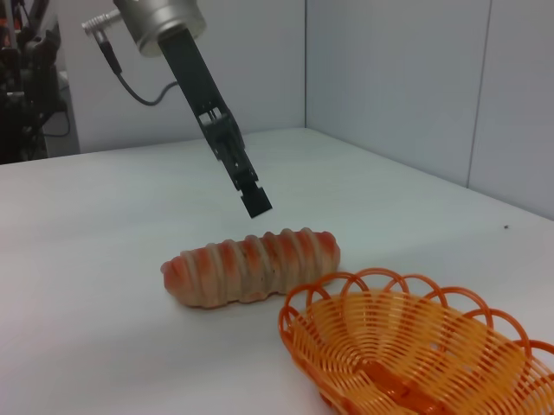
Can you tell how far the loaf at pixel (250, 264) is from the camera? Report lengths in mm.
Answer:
406 millimetres.
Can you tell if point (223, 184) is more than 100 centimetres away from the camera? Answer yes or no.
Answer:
No.
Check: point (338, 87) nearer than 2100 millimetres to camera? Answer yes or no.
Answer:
Yes.
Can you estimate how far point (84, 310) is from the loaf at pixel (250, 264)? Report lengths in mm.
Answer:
135 millimetres.
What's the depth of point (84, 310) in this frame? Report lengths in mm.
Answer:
413 millimetres.
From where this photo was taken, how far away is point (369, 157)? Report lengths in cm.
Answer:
81.5 centimetres.
